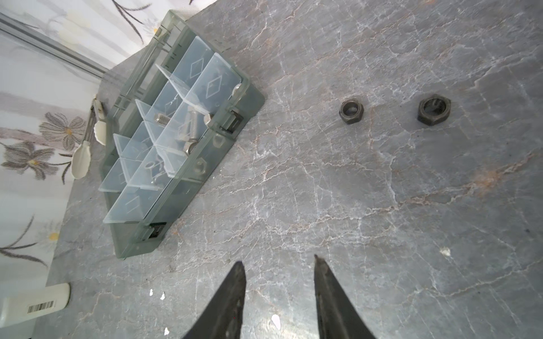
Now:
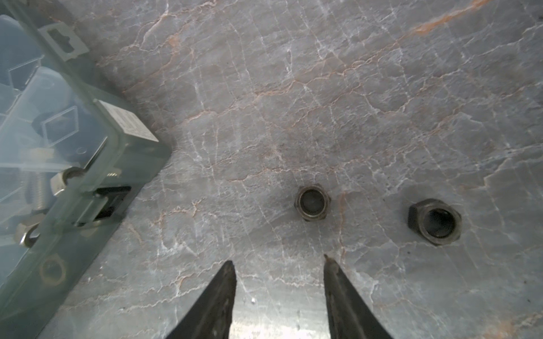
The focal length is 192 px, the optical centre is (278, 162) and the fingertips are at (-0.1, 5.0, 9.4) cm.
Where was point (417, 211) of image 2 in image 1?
[420, 104]
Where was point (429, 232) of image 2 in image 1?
[427, 113]
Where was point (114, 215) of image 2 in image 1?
[233, 134]
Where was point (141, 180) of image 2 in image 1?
[249, 114]
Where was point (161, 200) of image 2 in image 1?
[257, 128]
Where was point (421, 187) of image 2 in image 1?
[427, 94]
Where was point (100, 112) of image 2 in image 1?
[236, 71]
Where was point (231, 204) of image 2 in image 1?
[299, 124]
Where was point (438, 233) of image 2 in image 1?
[433, 113]
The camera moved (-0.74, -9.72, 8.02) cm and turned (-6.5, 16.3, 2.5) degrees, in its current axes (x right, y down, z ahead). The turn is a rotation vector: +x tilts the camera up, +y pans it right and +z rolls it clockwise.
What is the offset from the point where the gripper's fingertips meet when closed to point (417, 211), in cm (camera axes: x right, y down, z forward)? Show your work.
Match in image 1: (420, 104)
Lens distortion: small
Corrected for the turn = (420, 104) rotated by (6.5, -16.3, -2.5) degrees = (350, 85)
Shift in y = 85 - 211 = -126 px
Pixels from centre = 85 - 162 = -77 px
Depth = (focal length · move down - pixels from centre · move ahead) / shift = (192 · (-9.72) - (-77) · 8.02) / (-126) = (-1866.24 - (-617.54)) / (-126) = -1248.7 / (-126) = 9.9 cm
Right of the camera = (x - centre x) · depth / focal length = (417 - 278) · 9.9 / 192 = 7.2 cm
Down from the camera = (y - centre y) · depth / focal length = (211 - 162) · 9.9 / 192 = 2.5 cm
Offset = (right, down, depth) - fingertips = (7.2, 2.5, 9.9) - (-0.1, 5.0, 9.4) = (7.3, -2.5, 0.5) cm
If I closed now, would that point be between the fingertips? no
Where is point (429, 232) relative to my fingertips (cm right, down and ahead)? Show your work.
Match in image 1: (427, 113)
Lens distortion: small
Corrected for the turn = (427, 113) rotated by (6.5, -16.3, -2.5) degrees = (355, 94)
Shift in y = 94 - 232 = -138 px
Pixels from centre = 94 - 162 = -68 px
Depth = (focal length · move down - pixels from centre · move ahead) / shift = (192 · (-9.72) - (-68) · 8.02) / (-138) = (-1866.24 - (-545.36)) / (-138) = -1320.88 / (-138) = 9.6 cm
Right of the camera ≈ 7.5 cm
Down from the camera ≈ 3.3 cm
Offset = (right, down, depth) - fingertips = (7.5, 3.3, 9.6) - (-0.1, 5.0, 9.4) = (7.6, -1.7, 0.2) cm
If I closed now, would that point be between the fingertips? no
